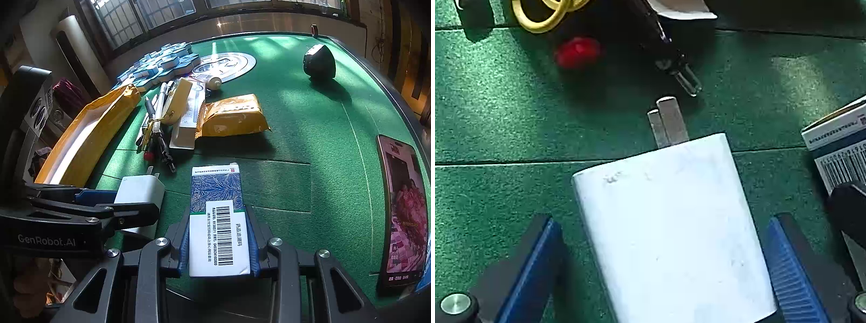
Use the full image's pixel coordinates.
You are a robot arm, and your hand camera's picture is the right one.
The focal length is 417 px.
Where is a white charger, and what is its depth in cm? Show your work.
Pixel: (676, 251)
Endpoints: (593, 252), (747, 202)
Apparent size = sqrt((747 - 593)**2 + (252 - 202)**2) = 162 px
True size ~ 4.5 cm
Distance from the camera = focal length * true size / apparent size = 417 * 4.5 / 162 = 11.6 cm
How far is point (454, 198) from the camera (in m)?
0.120
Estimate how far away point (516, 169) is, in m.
0.128
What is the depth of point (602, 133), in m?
0.138
